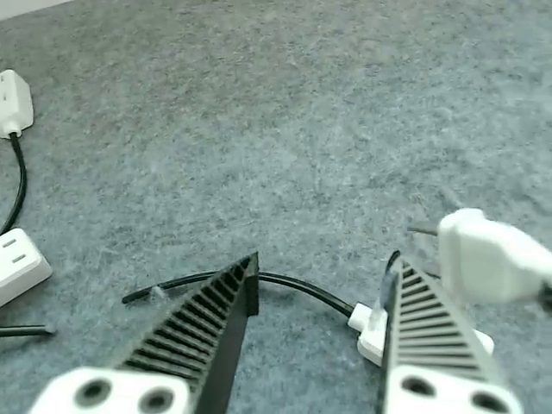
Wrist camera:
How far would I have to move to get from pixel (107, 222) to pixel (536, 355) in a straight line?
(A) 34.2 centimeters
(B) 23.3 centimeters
(B)
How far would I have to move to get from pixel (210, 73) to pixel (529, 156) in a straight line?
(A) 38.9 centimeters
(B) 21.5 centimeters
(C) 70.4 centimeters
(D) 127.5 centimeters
(B)
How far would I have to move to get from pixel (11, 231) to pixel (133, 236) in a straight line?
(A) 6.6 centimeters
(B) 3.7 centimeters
(A)
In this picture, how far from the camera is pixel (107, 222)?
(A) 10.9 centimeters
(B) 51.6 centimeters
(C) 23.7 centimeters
(C)
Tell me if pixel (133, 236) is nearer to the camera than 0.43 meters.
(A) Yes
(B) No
(A)
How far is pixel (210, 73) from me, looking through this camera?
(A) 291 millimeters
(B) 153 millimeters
(A)
